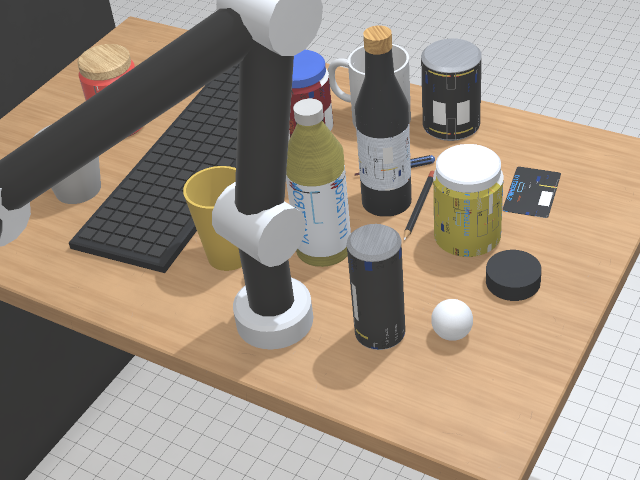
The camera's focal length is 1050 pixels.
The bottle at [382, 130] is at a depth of 1.154 meters.
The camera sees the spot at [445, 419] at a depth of 1.011 meters.
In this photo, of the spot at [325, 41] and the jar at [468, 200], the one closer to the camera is the jar at [468, 200].
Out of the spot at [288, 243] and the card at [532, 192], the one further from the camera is the card at [532, 192].
